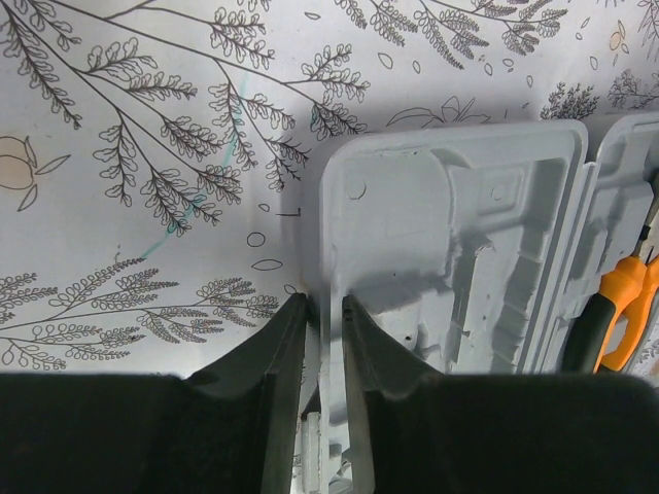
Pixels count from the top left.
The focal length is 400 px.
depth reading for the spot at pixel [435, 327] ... 17.3 cm.
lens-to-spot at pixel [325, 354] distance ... 15.4 cm.
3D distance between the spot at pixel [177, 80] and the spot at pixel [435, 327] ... 13.4 cm.
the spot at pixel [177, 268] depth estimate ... 13.0 cm.
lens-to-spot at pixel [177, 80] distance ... 10.9 cm.
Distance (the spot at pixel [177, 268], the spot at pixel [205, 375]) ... 6.2 cm.
